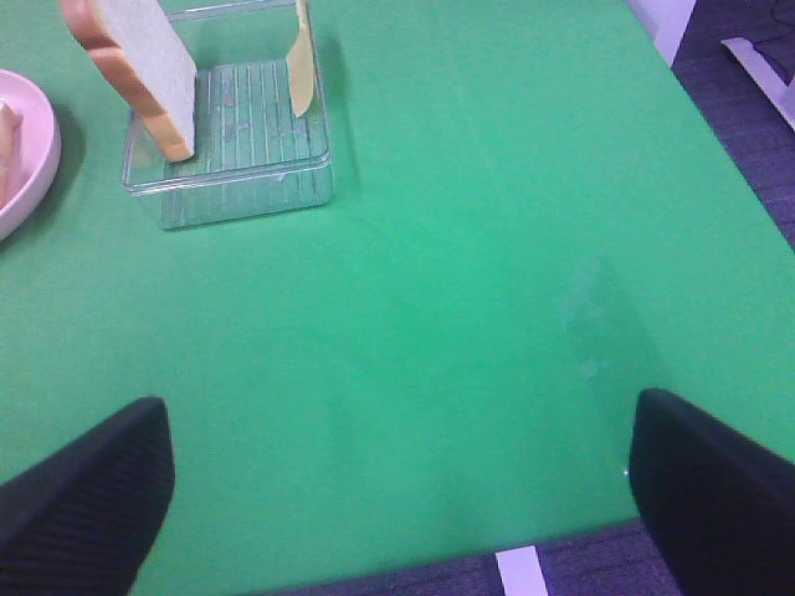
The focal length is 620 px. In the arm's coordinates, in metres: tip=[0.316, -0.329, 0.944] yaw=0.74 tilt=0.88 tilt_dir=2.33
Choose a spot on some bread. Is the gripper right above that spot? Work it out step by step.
Bread: pixel (137, 67)
Where the gripper would land: (394, 551)
Gap right in the image ~ -0.163 m
Gap up in the image ~ 0.278 m
Image right, in the arm's axes = (cos(yaw), sin(yaw)) = (cos(0.74), sin(0.74)) = (0.738, 0.674)
Image up, in the arm's axes = (-sin(yaw), cos(yaw)) = (-0.674, 0.738)
Move = gap right * image right + gap up * image up = -0.163 * (0.738, 0.674) + 0.278 * (-0.674, 0.738) = (-0.308, 0.095) m
New position = tip + move = (0.316, -0.329) + (-0.308, 0.095) = (0.008, -0.234) m
Distance to move = sqrt((-0.308)**2 + 0.095**2) = 0.322 m
Lined up (within 0.02 m)? 0.322 >= 0.02, so no
